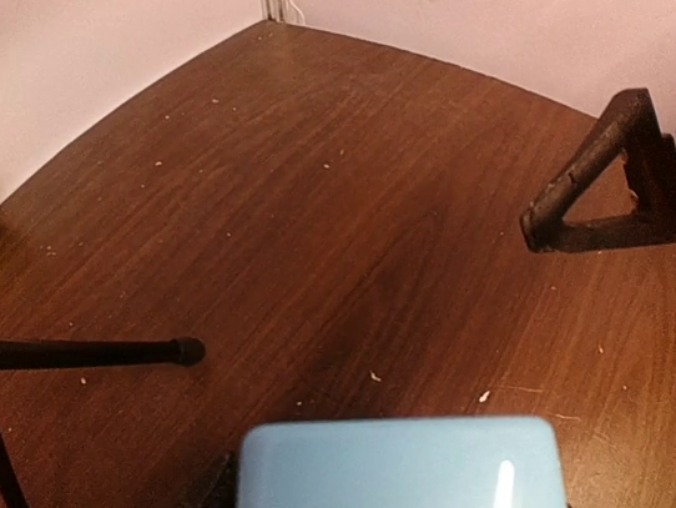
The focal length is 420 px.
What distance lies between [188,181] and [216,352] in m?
0.179

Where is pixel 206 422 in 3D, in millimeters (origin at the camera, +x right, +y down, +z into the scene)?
(-83, 103, 237)

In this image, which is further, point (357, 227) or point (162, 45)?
point (162, 45)

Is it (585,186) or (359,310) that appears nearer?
(585,186)

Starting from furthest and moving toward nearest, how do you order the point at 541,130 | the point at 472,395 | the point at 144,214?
the point at 541,130 > the point at 144,214 > the point at 472,395

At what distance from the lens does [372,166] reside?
365mm

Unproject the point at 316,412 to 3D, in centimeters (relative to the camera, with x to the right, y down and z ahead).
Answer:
(-1.4, 9.4, 23.8)

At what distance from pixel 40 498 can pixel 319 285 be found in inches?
10.00

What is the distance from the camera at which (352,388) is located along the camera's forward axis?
0.246 m

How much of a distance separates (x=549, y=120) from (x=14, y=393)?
22.29 inches

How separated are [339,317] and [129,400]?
0.155m

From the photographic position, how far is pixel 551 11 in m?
0.409

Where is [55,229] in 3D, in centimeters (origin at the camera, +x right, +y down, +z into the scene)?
(-27.9, -2.5, 35.1)

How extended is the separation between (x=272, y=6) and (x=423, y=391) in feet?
2.159

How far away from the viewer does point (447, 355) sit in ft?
0.836

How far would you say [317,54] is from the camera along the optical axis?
51.1cm

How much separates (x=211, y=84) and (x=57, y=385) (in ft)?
1.264

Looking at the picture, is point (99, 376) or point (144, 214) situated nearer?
point (99, 376)

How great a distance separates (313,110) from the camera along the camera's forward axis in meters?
0.426

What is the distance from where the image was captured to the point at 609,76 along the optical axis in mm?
416

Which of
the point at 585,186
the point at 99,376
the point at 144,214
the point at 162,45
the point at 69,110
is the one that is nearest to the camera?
the point at 585,186

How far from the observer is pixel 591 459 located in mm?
201

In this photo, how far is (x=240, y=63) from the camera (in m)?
0.512
